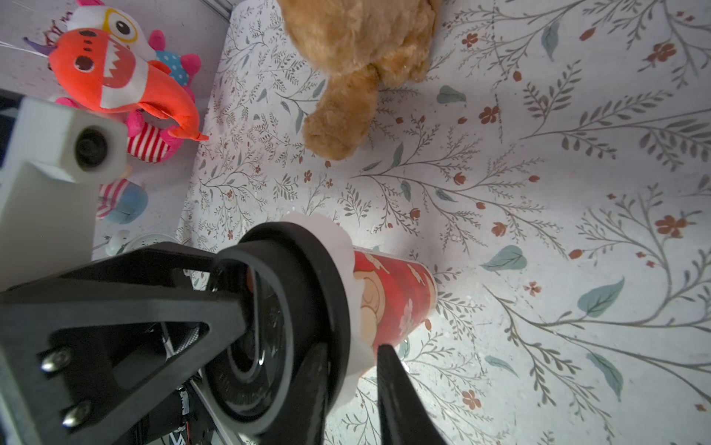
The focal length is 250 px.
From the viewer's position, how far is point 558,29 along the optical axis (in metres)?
0.213

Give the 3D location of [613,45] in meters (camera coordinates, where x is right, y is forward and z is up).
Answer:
(0.201, 0.191, 0.124)

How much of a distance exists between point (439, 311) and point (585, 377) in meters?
0.105

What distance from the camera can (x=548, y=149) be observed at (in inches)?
8.10

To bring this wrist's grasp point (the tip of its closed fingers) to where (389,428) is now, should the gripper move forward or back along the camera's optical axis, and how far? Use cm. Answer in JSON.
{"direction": "back", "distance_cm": 2.9}

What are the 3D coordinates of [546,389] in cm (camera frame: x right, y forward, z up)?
(14.6, 18.7, -12.1)

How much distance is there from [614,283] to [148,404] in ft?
0.917

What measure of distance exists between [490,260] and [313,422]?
20.4 cm

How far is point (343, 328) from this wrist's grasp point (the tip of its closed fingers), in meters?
0.012

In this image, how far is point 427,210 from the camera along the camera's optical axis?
0.258m

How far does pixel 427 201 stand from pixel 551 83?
137 mm

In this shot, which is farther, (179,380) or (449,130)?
(449,130)

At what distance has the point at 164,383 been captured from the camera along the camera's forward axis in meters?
0.105

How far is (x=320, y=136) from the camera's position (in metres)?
0.266

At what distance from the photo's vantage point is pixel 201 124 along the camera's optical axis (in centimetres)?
60.3

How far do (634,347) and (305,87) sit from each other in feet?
1.459

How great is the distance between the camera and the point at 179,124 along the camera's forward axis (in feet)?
1.605

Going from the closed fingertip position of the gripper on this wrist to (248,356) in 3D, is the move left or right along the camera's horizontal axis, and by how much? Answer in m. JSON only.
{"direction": "left", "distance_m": 0.049}

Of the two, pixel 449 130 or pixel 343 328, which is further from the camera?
pixel 449 130

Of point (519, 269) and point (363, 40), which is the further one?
point (519, 269)

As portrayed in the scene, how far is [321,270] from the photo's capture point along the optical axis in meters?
0.105

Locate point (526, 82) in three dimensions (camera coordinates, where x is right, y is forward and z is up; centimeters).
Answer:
(15.5, 22.1, 11.2)

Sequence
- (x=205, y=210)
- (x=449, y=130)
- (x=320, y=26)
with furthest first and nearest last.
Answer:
(x=205, y=210) → (x=449, y=130) → (x=320, y=26)

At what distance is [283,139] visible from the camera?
1.355ft

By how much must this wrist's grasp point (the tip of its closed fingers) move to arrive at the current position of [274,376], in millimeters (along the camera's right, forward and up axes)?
(-33, 8, -11)

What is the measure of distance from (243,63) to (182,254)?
0.513 metres

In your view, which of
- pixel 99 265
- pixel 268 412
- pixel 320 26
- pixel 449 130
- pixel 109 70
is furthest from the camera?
pixel 109 70
